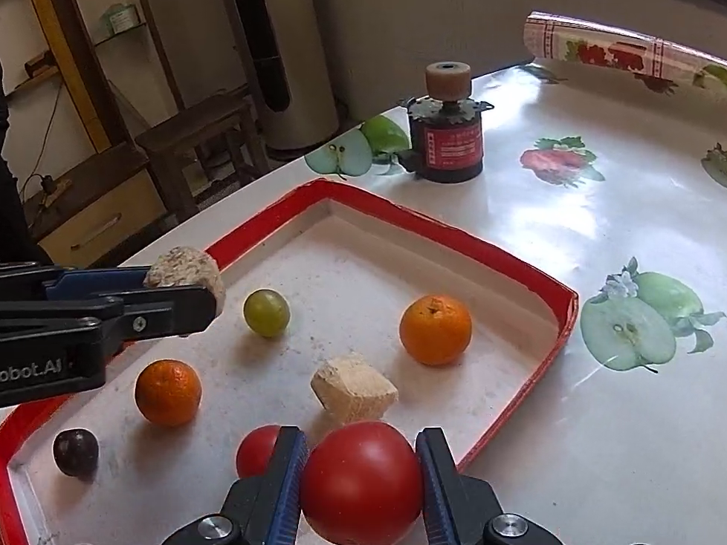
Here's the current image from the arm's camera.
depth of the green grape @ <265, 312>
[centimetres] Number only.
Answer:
24.7
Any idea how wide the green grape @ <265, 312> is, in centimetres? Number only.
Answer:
2.8
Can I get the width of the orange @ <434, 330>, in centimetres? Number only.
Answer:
3.6
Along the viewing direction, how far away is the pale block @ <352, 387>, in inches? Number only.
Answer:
7.7
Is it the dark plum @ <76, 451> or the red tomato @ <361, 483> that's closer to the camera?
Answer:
red tomato
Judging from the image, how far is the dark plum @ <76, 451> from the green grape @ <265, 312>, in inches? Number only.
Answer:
5.2
